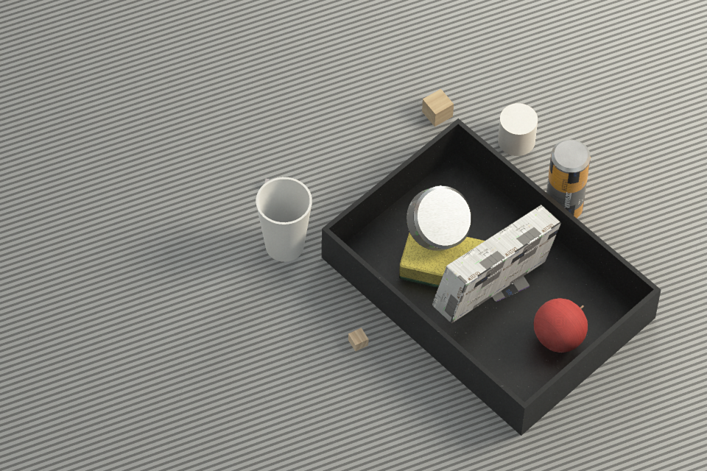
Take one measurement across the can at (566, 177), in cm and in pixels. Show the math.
True span ≈ 5.2 cm
Opposite edges: (548, 175), (586, 180)
Apparent span = √((586 - 548)² + (180 - 175)²) = 38 px
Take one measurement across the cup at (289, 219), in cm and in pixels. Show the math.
True span ≈ 6.5 cm
Opposite edges: (259, 219), (308, 219)
Apparent span = 308 - 259 = 49 px
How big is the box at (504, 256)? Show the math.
True span ≈ 20.7 cm
Opposite edges: (432, 305), (559, 221)
Apparent span = √((559 - 432)² + (305 - 221)²) = 152 px
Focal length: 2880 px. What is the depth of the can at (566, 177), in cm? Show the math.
Depth = focal length × true span / apparent span = 2880 × 5.2 / 38 = 394.1 cm
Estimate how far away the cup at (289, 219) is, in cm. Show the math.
Depth = focal length × true span / apparent span = 2880 × 6.5 / 49 = 382.0 cm
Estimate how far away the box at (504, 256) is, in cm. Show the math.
Depth = focal length × true span / apparent span = 2880 × 20.7 / 152 = 392.2 cm
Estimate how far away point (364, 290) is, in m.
3.89
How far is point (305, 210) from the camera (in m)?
3.89
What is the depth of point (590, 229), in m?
3.87
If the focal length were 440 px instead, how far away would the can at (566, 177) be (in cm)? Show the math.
Depth = focal length × true span / apparent span = 440 × 5.2 / 38 = 60.2 cm
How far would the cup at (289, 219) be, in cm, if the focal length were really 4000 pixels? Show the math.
Depth = focal length × true span / apparent span = 4000 × 6.5 / 49 = 530.6 cm
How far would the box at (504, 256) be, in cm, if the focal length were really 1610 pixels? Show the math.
Depth = focal length × true span / apparent span = 1610 × 20.7 / 152 = 219.3 cm
